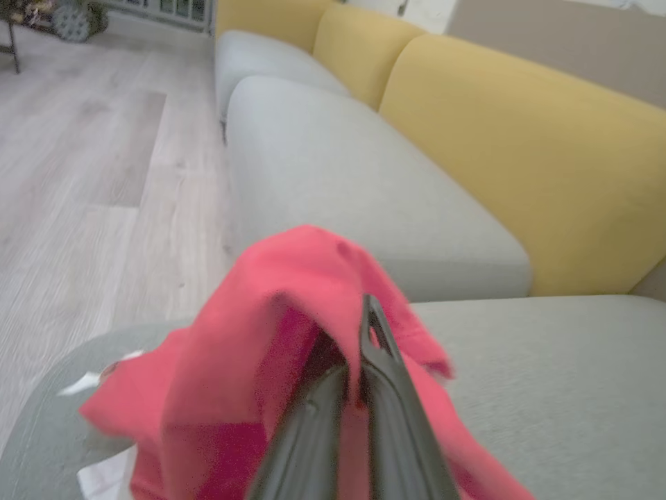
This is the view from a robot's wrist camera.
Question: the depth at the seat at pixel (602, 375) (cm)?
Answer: roughly 44.1 centimetres

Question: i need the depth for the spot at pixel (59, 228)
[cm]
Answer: roughly 92.9 centimetres

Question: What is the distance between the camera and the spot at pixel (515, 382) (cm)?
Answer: roughly 39.4 centimetres

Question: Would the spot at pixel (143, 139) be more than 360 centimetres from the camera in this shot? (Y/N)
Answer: N

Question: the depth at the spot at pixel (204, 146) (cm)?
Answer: roughly 156.3 centimetres

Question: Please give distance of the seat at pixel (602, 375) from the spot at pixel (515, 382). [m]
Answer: roughly 0.157 metres

